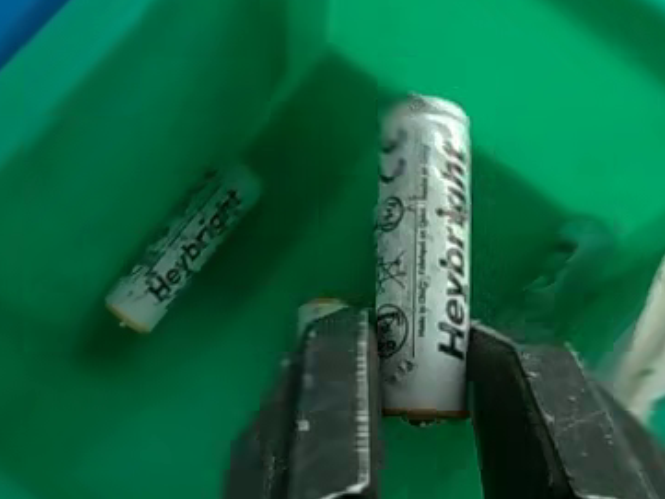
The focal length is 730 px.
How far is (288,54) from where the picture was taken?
0.657 feet

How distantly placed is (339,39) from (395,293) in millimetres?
122

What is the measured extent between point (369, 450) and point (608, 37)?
118mm

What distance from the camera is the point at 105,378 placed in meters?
0.18

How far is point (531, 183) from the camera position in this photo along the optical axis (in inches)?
8.10

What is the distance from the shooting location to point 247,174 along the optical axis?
201 millimetres

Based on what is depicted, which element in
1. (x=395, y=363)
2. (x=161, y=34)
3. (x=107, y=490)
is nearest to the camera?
(x=395, y=363)

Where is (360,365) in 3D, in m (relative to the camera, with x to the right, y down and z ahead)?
(0.003, 0.013, 0.083)

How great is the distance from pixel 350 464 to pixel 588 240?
148 millimetres

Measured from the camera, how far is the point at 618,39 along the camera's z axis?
0.15 meters

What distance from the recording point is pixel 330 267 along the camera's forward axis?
20.0 centimetres

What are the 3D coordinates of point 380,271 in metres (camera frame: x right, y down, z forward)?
(0.008, 0.004, 0.116)

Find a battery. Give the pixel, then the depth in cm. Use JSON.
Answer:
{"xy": [420, 247], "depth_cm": 11.4}

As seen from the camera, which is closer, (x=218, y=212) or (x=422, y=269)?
(x=422, y=269)

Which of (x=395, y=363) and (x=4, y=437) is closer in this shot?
(x=395, y=363)

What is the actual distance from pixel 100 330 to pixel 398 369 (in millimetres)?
108

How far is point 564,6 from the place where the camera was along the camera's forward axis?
0.15 meters

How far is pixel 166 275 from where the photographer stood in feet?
0.61

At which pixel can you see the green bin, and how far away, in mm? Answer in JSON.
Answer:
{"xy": [65, 490], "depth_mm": 173}
